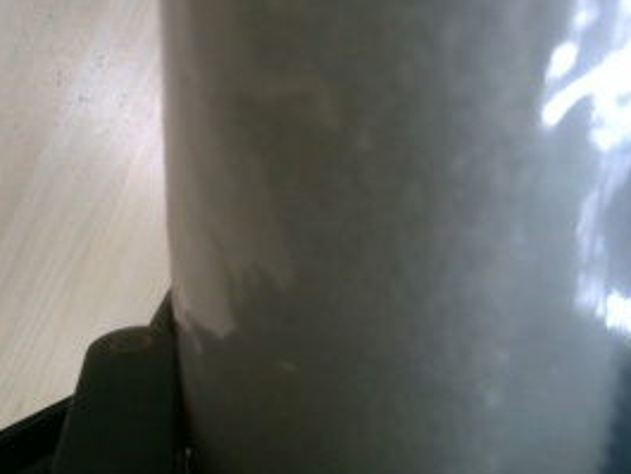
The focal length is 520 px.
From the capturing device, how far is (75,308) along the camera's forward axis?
299 mm

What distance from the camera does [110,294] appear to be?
331 millimetres

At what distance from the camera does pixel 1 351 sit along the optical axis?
9.92 inches

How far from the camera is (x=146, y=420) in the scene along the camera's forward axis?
0.205 ft

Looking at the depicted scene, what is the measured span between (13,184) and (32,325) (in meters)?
0.088

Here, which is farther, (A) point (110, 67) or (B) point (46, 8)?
(A) point (110, 67)

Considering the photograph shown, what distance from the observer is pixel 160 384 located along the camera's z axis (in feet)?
0.228

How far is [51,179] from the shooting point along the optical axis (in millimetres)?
235

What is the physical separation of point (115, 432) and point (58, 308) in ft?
0.832

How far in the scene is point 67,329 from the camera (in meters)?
0.301

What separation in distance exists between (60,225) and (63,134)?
0.160ft

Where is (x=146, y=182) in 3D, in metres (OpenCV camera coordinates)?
(-0.104, -0.034, 0.316)

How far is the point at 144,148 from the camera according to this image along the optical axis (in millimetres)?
298

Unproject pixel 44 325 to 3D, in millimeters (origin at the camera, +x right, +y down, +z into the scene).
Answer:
(-146, 47, 277)

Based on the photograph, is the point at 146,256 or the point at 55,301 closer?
the point at 55,301

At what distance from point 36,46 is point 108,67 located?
4.6 centimetres

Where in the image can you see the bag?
(401, 232)
